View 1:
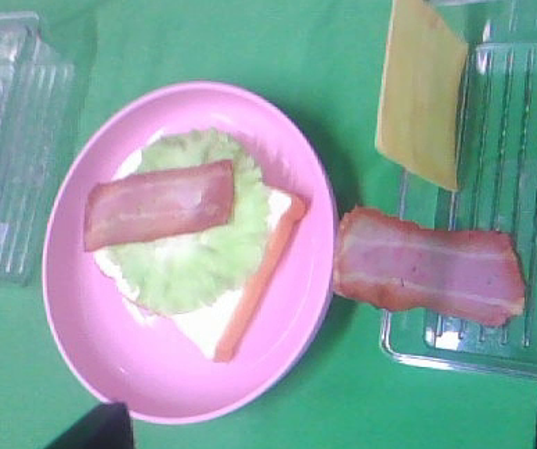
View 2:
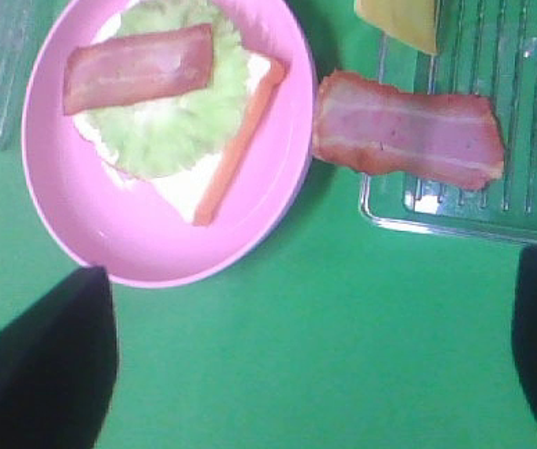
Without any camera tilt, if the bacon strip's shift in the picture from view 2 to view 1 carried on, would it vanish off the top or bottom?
bottom
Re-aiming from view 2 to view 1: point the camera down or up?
up
